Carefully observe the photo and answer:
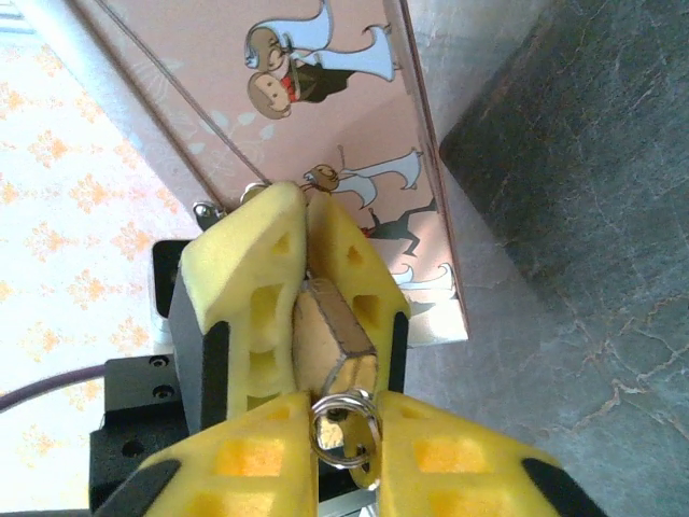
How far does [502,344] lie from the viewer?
23.9 centimetres

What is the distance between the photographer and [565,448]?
0.187 m

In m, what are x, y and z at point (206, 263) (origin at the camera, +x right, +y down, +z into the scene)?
(-0.035, 0.002, 0.102)

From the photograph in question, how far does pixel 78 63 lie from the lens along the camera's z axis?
0.105 meters

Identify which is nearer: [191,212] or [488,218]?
[191,212]

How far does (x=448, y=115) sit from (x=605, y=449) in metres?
0.229

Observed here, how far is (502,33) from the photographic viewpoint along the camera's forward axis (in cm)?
23.0

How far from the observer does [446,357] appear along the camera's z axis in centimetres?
32.0

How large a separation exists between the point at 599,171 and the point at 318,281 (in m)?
0.130

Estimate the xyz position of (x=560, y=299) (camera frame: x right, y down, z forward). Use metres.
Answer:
(0.095, 0.020, 0.189)

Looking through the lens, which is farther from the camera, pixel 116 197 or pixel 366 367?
pixel 116 197

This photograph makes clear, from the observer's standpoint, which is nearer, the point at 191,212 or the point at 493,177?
the point at 191,212

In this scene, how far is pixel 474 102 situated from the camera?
0.869ft

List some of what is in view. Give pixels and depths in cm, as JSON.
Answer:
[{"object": "padlock", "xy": [328, 339], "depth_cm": 8.8}, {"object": "key", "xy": [346, 427], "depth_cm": 8.9}]

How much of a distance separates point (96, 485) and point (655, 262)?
182 mm

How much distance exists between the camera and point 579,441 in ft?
0.585

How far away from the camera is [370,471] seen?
8.3 centimetres

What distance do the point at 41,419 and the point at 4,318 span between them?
0.151 metres
